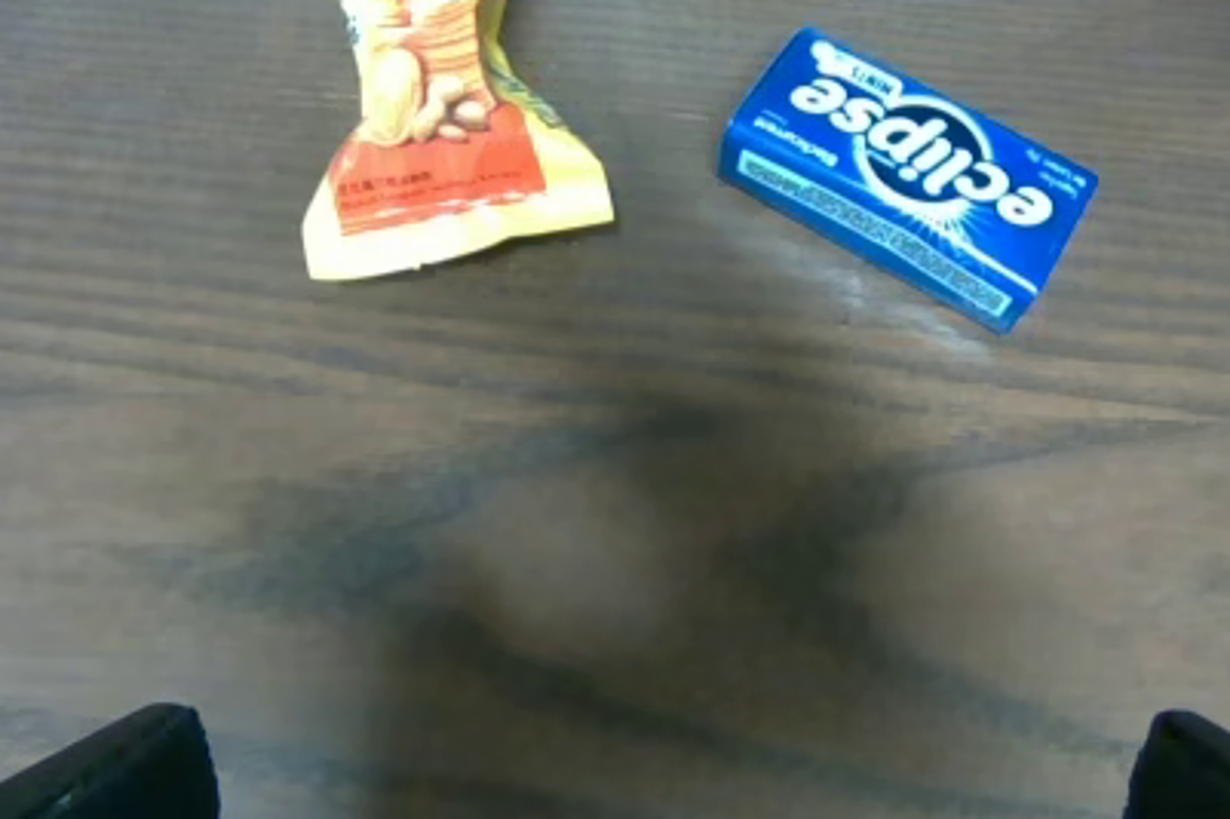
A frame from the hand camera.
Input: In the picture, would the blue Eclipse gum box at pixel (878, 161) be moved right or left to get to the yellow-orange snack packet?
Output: left
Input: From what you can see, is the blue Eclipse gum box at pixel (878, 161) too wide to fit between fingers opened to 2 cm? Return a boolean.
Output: True
